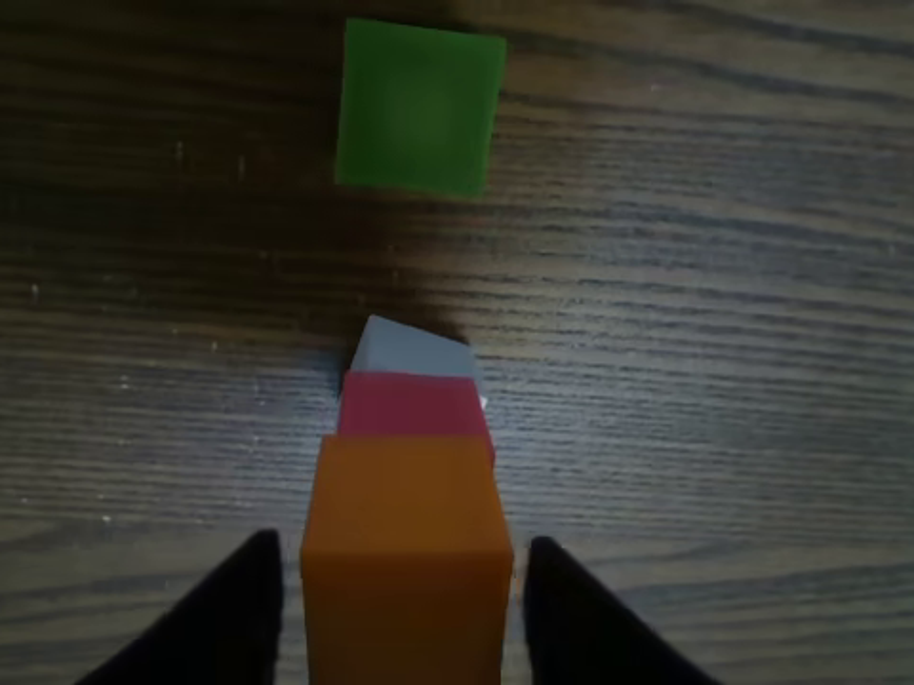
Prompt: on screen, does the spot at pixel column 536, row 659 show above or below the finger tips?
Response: The spot at pixel column 536, row 659 appears below the finger tips in the image.

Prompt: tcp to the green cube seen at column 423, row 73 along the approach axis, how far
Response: Still 3.7 centimetres.

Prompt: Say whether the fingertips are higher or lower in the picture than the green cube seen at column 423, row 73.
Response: In the picture, the fingertips appear lower than the green cube seen at column 423, row 73.

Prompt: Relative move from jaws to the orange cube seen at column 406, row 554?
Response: Go 0.2 centimetres to the right, 1.8 centimetres up and 1.4 centimetres back.

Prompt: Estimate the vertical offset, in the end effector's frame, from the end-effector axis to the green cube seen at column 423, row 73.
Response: Looks like 7.0 centimetres up.

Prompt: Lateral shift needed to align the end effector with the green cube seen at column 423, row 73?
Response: Around 0.2 centimetres to the right.

